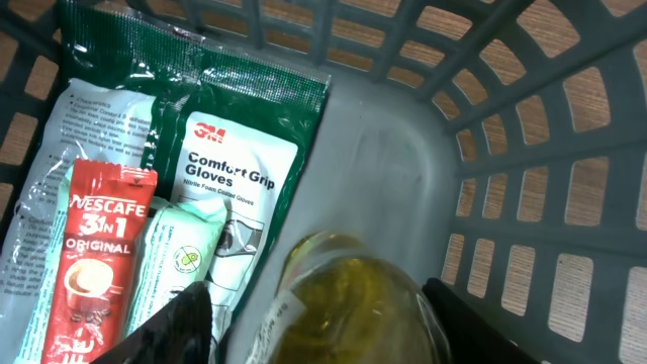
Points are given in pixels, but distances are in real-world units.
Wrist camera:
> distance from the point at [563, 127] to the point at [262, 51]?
0.151 m
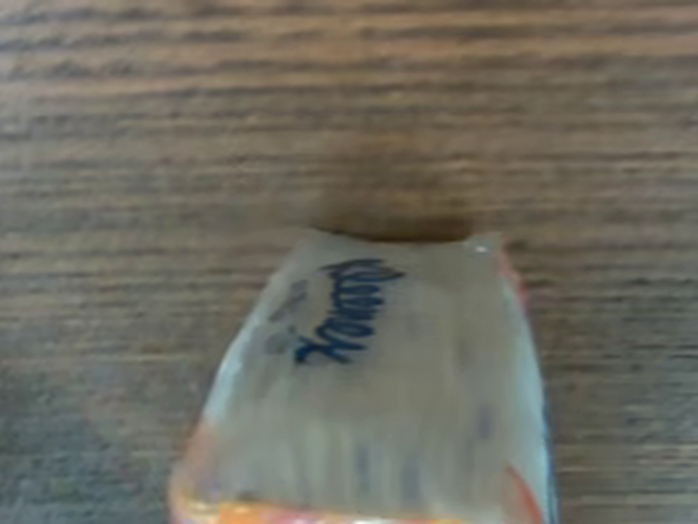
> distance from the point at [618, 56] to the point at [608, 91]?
0.004 m
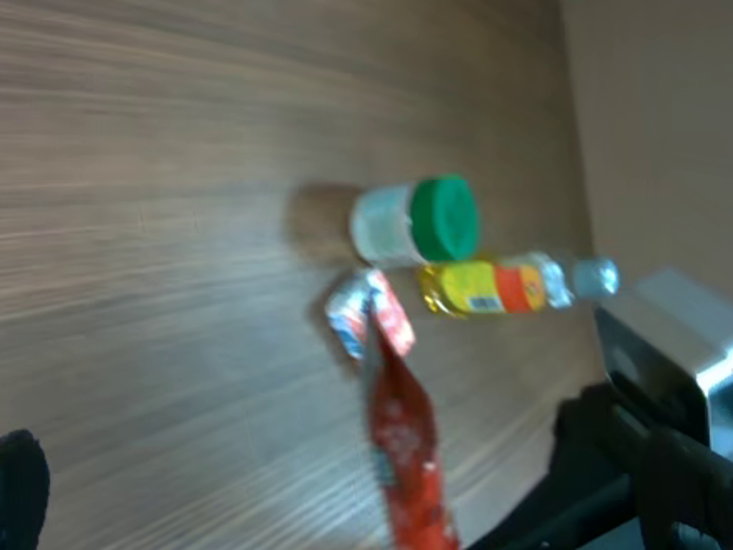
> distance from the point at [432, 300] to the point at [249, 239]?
0.212 m
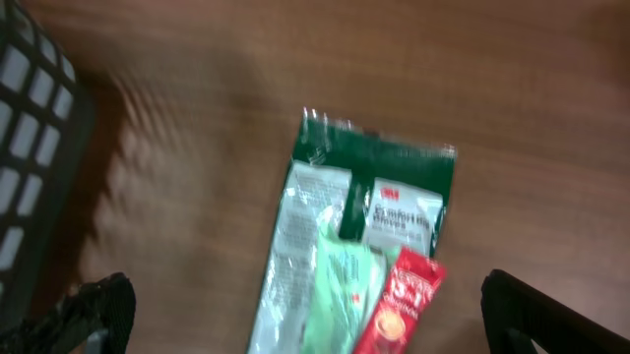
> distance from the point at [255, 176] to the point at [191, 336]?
0.140 m
